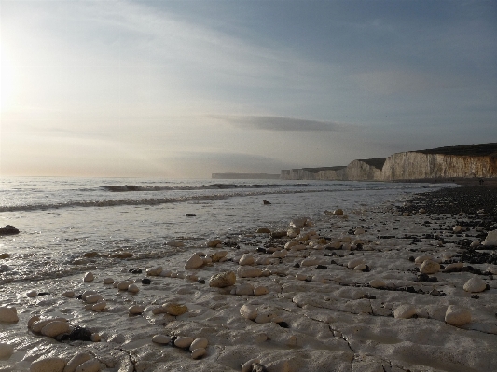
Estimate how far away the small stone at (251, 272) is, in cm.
557.8
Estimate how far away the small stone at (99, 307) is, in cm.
407.0
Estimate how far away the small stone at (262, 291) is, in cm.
466.8
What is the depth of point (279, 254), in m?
6.977
